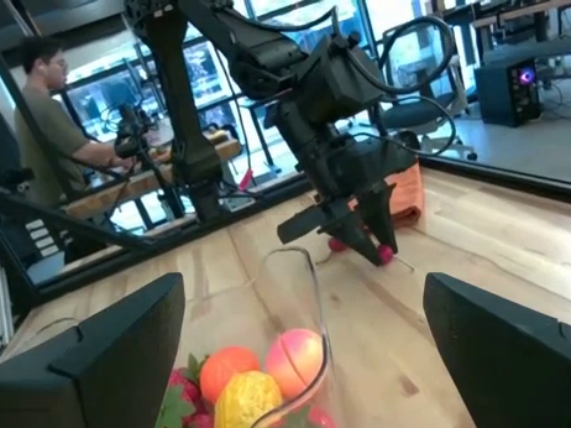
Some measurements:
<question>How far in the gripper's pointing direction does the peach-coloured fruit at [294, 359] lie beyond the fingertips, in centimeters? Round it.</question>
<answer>15 cm</answer>
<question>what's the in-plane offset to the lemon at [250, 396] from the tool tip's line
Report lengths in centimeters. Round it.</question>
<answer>left 3 cm and down 15 cm</answer>
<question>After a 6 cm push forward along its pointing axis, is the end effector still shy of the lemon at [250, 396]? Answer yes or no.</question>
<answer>yes</answer>
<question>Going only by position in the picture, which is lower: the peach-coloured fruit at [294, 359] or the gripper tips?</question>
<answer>the peach-coloured fruit at [294, 359]</answer>
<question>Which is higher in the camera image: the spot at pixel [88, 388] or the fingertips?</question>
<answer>the fingertips</answer>
